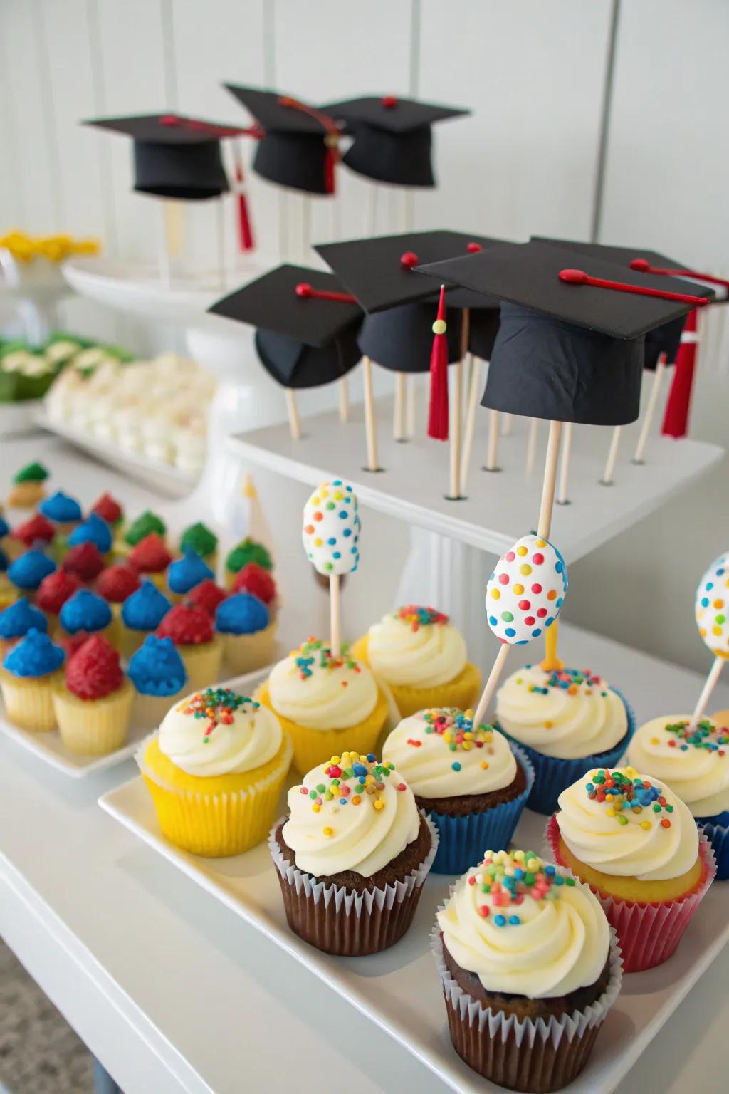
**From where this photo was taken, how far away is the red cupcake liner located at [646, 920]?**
about 58.2 cm

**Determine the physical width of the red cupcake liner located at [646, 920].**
about 6.8 cm

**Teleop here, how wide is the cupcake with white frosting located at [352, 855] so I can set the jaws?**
about 7.0 cm

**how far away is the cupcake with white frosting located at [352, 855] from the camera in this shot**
about 59.3 cm

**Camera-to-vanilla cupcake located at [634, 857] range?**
about 58.4 cm

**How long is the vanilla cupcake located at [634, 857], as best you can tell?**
about 8.5 cm

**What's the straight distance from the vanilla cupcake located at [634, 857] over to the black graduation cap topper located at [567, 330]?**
about 22.6 cm

